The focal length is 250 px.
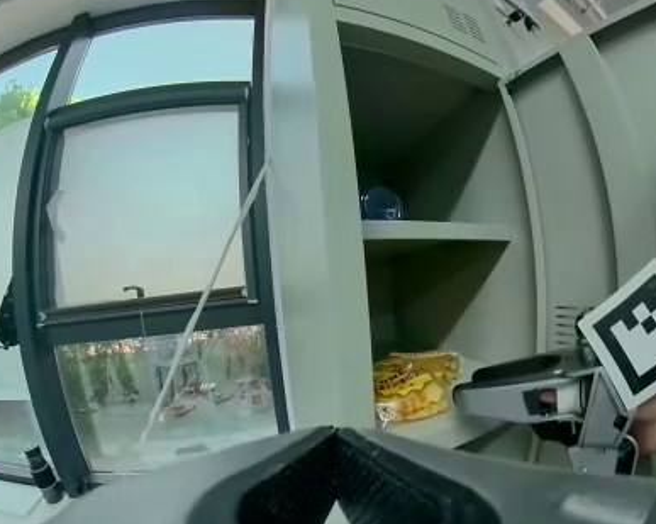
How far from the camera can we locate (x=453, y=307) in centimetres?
44.2

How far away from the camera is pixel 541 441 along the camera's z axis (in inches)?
9.08

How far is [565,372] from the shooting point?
0.124 meters

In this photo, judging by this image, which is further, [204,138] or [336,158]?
[204,138]

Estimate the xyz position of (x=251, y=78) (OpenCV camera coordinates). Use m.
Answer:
(-0.297, -0.733, 0.908)

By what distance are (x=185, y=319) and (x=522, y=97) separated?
0.962 m

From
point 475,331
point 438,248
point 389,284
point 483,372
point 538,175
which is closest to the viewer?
point 483,372

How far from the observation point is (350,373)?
0.594 ft

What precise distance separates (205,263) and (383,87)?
2.442 feet

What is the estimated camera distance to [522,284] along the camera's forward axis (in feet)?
0.990

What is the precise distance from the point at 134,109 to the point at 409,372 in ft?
4.034

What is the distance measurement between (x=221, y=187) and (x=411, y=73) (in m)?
0.759

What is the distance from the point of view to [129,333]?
70.1 cm

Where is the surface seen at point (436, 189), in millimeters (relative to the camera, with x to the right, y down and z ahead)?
(211, -147, 480)

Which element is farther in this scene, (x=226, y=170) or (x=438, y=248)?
(x=226, y=170)

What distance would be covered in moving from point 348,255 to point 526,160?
285 millimetres

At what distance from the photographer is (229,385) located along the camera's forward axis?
0.820m

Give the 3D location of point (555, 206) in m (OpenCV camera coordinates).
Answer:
(0.274, -0.078, 0.251)

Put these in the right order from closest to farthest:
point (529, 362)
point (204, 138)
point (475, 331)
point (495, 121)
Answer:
point (529, 362) < point (495, 121) < point (475, 331) < point (204, 138)

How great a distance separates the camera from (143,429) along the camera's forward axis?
2.308ft

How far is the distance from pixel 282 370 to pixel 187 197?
2.260ft

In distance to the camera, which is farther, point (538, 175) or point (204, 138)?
point (204, 138)

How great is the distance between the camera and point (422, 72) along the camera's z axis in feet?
0.957
